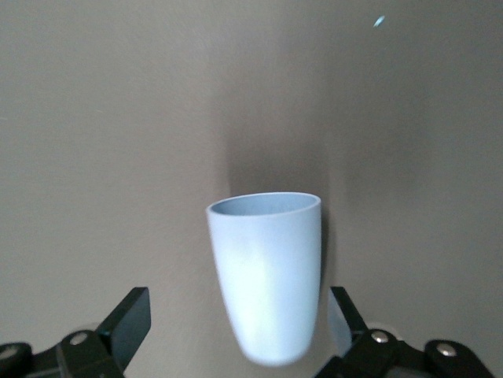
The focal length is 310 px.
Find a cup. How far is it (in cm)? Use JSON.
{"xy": [264, 234], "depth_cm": 18.2}
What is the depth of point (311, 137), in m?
0.252
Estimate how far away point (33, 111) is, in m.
0.266
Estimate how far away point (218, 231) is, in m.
0.197
